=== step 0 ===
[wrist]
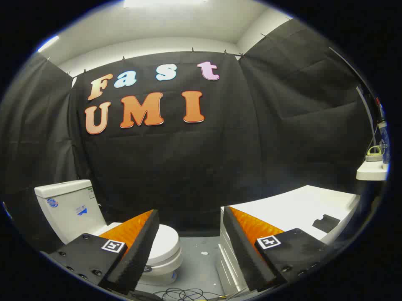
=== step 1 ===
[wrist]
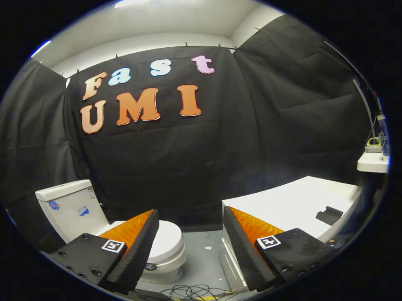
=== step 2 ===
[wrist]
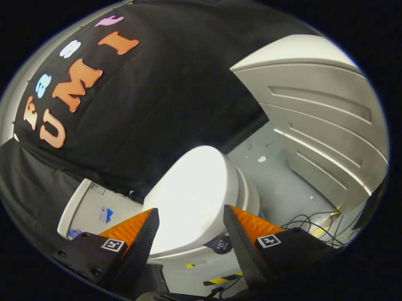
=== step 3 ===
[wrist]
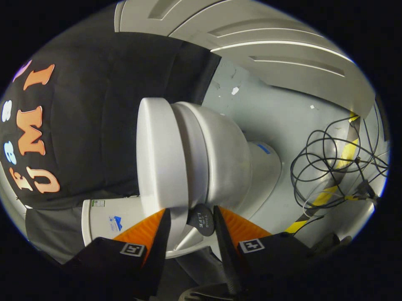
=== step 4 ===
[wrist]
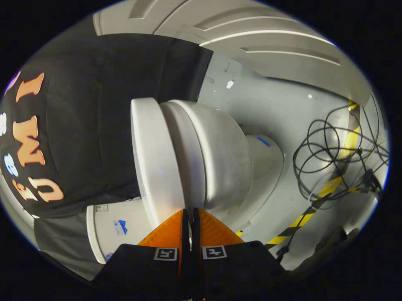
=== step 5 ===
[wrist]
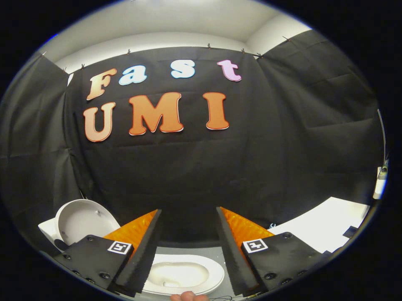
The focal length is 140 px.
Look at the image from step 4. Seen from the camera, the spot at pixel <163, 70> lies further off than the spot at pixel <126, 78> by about 14.2 centimetres.
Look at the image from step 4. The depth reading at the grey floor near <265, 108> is 61.5 centimetres.
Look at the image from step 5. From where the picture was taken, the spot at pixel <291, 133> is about 103.6 centimetres away.
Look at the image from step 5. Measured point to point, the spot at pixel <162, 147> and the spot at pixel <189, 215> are 70.8 centimetres apart.
